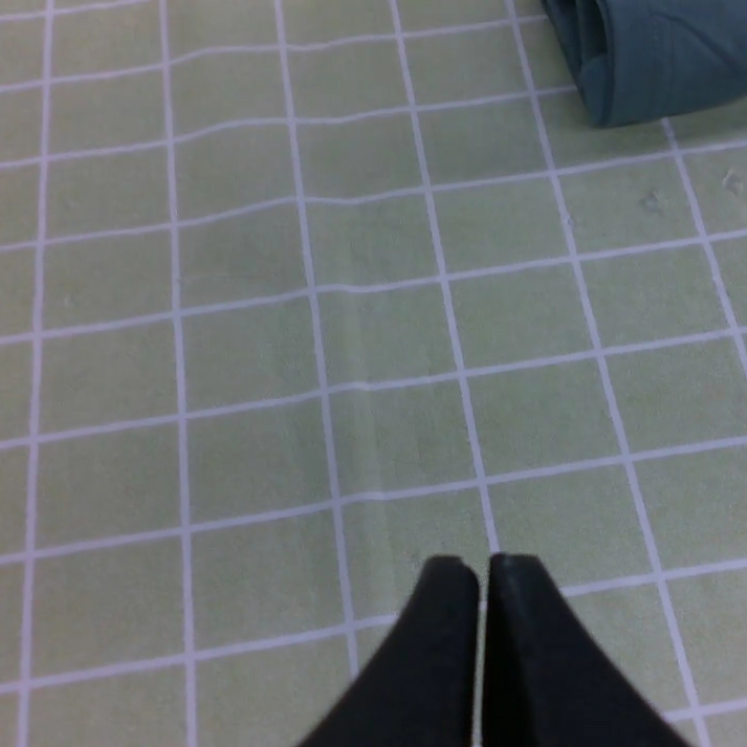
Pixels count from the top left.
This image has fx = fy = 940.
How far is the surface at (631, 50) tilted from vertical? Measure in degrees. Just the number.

65

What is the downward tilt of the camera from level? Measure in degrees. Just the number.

62

